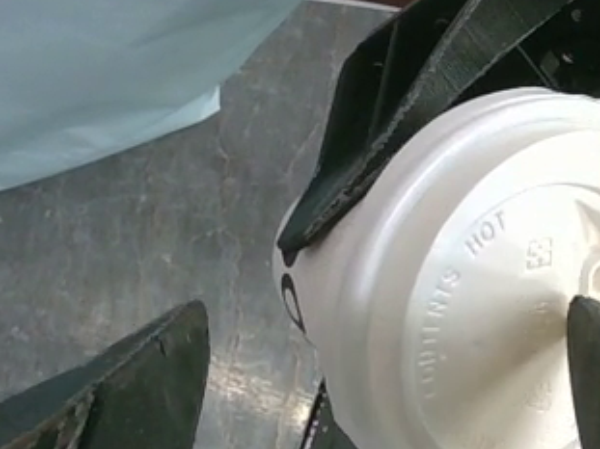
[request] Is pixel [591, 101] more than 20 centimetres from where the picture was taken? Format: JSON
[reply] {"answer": false}
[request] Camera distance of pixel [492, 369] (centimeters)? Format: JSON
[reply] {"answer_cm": 14.1}
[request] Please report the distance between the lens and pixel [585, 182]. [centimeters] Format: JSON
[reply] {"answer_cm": 13.7}
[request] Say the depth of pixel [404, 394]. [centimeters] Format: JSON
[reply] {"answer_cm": 13.5}
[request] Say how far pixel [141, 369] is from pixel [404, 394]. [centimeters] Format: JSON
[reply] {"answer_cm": 4.8}
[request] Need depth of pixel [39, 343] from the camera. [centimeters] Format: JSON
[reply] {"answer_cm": 44.2}
